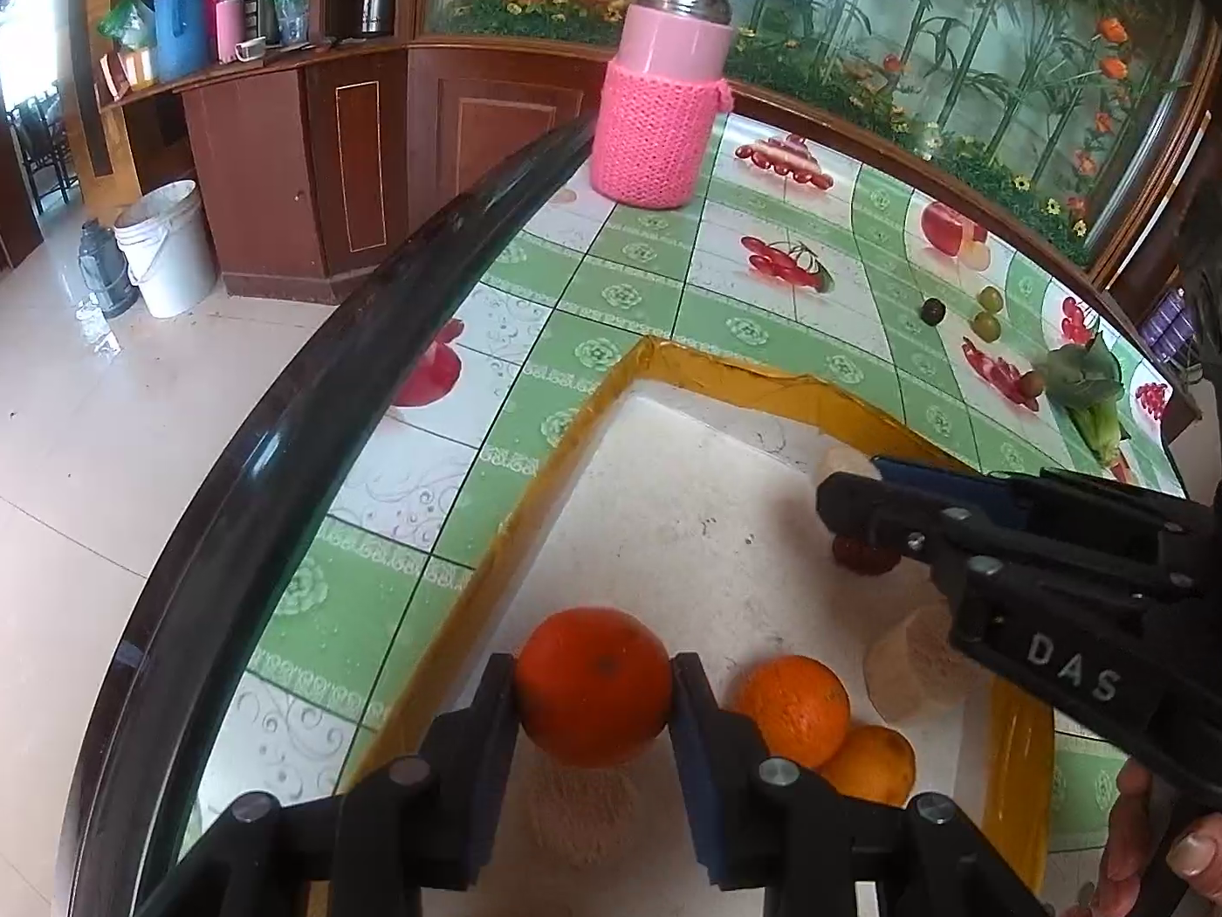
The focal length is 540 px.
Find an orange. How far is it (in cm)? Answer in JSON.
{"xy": [591, 671], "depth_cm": 10.1}
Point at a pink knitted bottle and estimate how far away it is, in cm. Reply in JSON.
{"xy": [664, 87], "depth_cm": 23.7}
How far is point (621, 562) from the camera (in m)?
0.178
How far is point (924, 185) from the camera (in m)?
0.812
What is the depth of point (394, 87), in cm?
85.2
